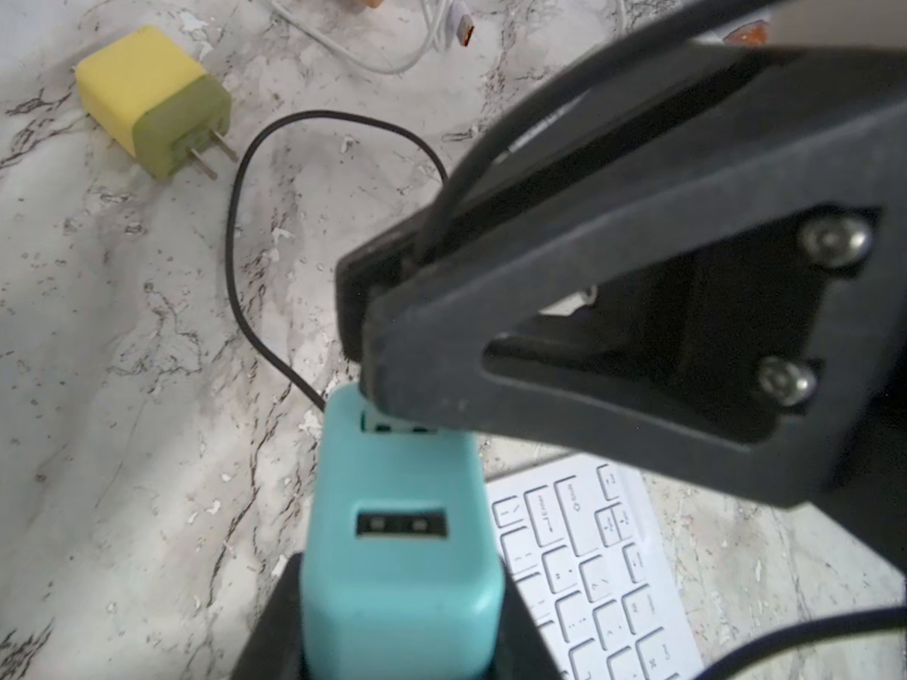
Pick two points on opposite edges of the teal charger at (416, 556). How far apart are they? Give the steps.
Real size ≈ 2.5 cm
Opposite edges: (303, 556), (497, 556)
Size in the image = 497 − 303 = 194 px
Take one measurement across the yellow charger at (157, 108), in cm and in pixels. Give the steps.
Real size ≈ 4.3 cm
Opposite edges: (122, 145), (200, 66)
Size in the image = √((200 − 122)² + (145 − 66)²) = 111 px
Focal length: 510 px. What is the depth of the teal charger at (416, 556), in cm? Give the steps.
Depth = focal length × real size / size in the image = 510 × 2.5 / 194 = 6.6 cm
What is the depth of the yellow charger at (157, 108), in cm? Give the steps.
Depth = focal length × real size / size in the image = 510 × 4.3 / 111 = 19.8 cm
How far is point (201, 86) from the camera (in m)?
0.20
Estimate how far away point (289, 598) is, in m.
0.08
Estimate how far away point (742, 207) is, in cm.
6.3
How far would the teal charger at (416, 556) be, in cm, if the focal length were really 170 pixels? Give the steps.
Depth = focal length × real size / size in the image = 170 × 2.5 / 194 = 2.2 cm
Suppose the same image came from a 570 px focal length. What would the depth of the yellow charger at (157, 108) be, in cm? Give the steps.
Depth = focal length × real size / size in the image = 570 × 4.3 / 111 = 22.1 cm
